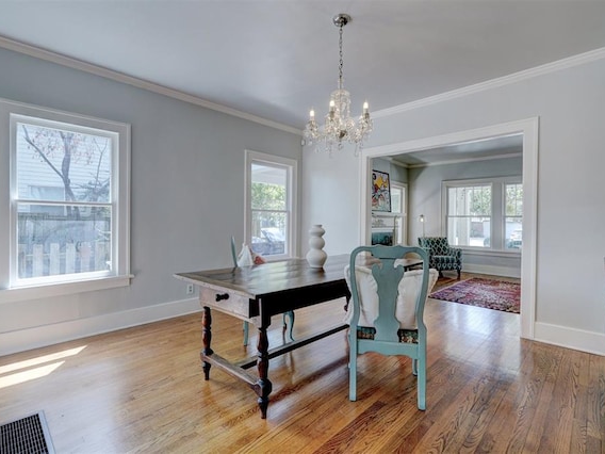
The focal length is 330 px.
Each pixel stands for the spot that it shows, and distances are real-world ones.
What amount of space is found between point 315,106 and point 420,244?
4638mm

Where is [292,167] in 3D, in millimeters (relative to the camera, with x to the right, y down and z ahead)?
(-175, -990, 5458)

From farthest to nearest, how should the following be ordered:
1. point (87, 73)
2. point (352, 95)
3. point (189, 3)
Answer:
1. point (352, 95)
2. point (87, 73)
3. point (189, 3)

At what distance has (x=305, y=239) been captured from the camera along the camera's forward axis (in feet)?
18.3

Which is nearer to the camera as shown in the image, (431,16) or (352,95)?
(431,16)

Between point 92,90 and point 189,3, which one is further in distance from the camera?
point 92,90

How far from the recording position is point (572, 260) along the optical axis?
123 inches

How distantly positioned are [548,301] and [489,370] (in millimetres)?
1210

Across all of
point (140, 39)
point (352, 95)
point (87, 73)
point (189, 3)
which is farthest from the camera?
point (352, 95)

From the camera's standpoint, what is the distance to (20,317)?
2853mm

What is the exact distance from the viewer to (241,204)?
15.2ft

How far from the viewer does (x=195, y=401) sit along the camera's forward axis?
2.10 meters

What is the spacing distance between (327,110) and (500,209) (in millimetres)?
5126

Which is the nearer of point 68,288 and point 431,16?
point 431,16

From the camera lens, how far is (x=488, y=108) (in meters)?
3.61

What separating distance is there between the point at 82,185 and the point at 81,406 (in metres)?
2.16

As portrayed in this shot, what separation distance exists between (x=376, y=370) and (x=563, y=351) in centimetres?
184

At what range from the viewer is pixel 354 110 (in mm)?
4530

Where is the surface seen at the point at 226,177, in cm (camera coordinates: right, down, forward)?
(-105, -68, 445)

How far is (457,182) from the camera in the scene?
784 centimetres

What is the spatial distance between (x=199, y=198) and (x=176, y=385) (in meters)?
2.43

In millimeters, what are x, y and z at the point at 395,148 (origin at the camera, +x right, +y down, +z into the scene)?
(1230, -1037, 4351)

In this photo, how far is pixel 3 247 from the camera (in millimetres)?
2756
